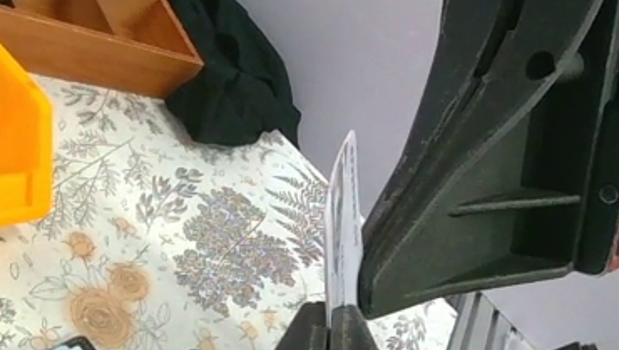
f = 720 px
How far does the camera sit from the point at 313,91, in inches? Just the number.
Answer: 32.7
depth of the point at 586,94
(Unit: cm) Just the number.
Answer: 20.7
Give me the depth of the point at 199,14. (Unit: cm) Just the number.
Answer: 72.6
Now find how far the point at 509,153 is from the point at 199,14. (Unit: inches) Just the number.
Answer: 22.3
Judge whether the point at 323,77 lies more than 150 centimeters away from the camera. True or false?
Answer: false
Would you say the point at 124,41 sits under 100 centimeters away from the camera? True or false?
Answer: true
